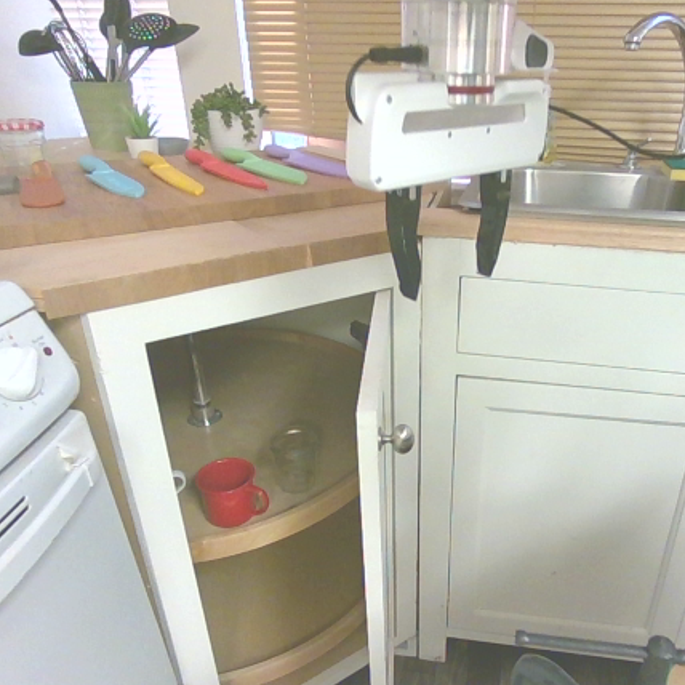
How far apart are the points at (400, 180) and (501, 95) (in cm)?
11.8
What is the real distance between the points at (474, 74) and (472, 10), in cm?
4.4
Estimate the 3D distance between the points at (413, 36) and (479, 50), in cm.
4.9
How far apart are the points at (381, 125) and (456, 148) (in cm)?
7.8
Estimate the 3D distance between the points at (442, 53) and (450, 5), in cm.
3.0
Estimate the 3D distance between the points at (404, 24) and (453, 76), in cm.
5.1
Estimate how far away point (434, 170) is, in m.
0.487
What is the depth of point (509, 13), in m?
0.448
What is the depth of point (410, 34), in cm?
45.3
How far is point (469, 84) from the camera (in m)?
0.467
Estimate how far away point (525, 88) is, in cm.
51.4
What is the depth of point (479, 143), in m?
0.508
